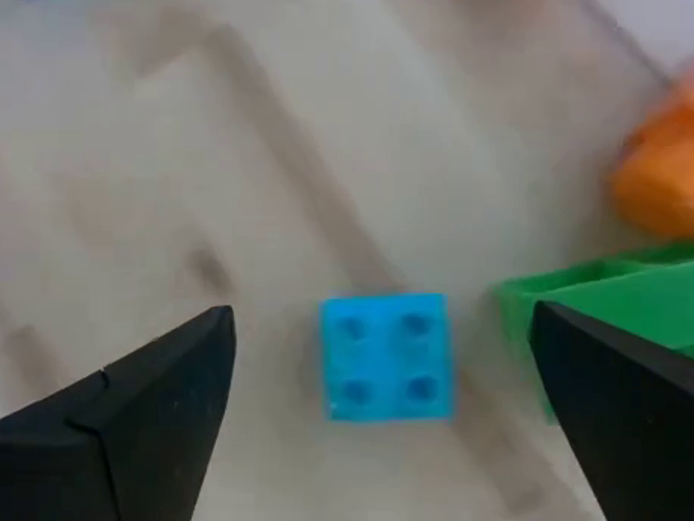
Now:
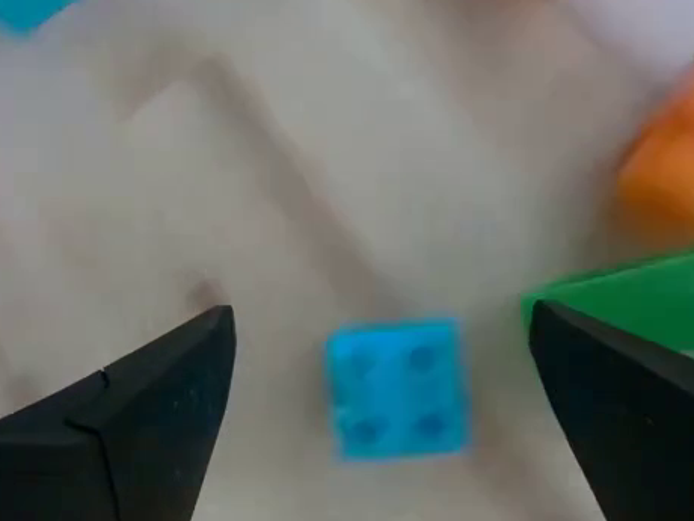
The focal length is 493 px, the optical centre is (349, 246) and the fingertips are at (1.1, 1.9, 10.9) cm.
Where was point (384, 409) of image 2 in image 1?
[374, 374]
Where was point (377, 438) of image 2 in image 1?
[367, 405]
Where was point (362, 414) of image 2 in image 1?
[355, 378]
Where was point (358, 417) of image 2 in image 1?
[351, 381]
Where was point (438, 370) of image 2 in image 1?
[427, 338]
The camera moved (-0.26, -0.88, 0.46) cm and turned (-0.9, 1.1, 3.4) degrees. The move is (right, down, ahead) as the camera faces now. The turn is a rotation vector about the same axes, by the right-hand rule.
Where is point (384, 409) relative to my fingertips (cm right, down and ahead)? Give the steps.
In image 1: (374, 374)
Lens distortion: small
Without the rotation = (374, 374) rotated by (0.9, -1.1, -3.4) degrees = (372, 364)
Shift in y = 364 - 409 = -45 px
Pixels from centre = 364 - 246 = 118 px
Depth = (focal length · move down - pixels from centre · move ahead) / shift = (493 · (-0.88) - 118 · 0.46) / (-45) = (-433.84 - 54.28) / (-45) = -488.12 / (-45) = 10.8 cm
Right of the camera = (x - centre x) · depth / focal length = (384 - 349) · 10.8 / 493 = 0.8 cm
Down from the camera = (y - centre y) · depth / focal length = (409 - 246) · 10.8 / 493 = 3.6 cm
From the fingertips = (right, down, depth) - fingertips = (0.8, 3.6, 10.8) - (1.1, 1.9, 10.9) = (-0.3, 1.7, -0.1) cm
Is that point where the fingertips would close? maybe
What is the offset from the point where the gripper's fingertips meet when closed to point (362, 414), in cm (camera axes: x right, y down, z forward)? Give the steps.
In image 1: (355, 378)
Lens distortion: small
Without the rotation = (355, 378) rotated by (0.9, -1.1, -3.4) degrees = (353, 369)
Shift in y = 369 - 414 = -45 px
Pixels from centre = 369 - 246 = 123 px
Depth = (focal length · move down - pixels from centre · move ahead) / shift = (493 · (-0.88) - 123 · 0.46) / (-45) = (-433.84 - 56.58) / (-45) = -490.42 / (-45) = 10.9 cm
Right of the camera = (x - centre x) · depth / focal length = (362 - 349) · 10.9 / 493 = 0.3 cm
Down from the camera = (y - centre y) · depth / focal length = (414 - 246) · 10.9 / 493 = 3.7 cm
From the fingertips = (right, down, depth) - fingertips = (0.3, 3.7, 10.9) - (1.1, 1.9, 10.9) = (-0.8, 1.8, 0.0) cm
Is that point where the fingertips would close? maybe
